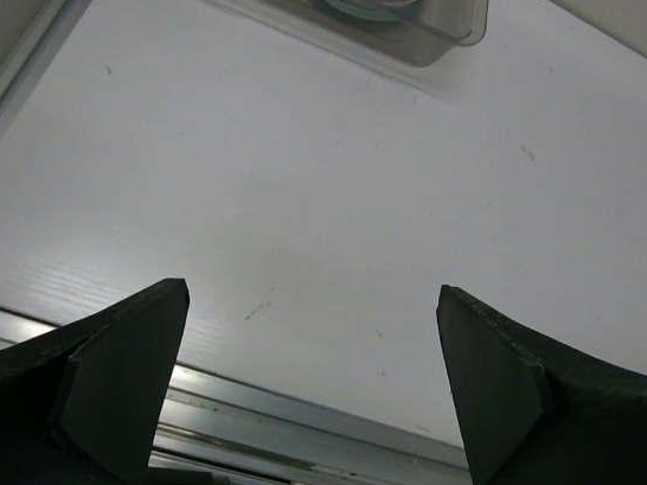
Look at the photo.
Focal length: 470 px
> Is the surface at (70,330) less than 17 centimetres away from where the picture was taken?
yes
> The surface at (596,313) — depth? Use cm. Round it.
58 centimetres.
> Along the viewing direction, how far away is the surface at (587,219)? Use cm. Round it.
62 centimetres.
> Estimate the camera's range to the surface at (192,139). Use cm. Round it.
The depth is 46 centimetres.
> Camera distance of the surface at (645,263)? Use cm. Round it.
I'd say 63 centimetres.
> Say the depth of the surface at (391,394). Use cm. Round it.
I'd estimate 46 centimetres.
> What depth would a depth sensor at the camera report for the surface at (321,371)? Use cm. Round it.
44 centimetres.
